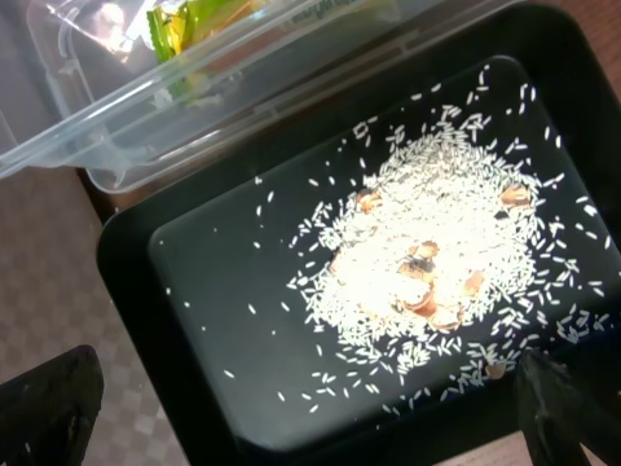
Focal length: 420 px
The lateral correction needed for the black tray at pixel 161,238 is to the left.
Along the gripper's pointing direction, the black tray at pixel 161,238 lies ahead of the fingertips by 6.5 inches.
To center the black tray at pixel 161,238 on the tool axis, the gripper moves 3.5 inches to the left and 1.7 inches down.
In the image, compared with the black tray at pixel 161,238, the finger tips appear lower.
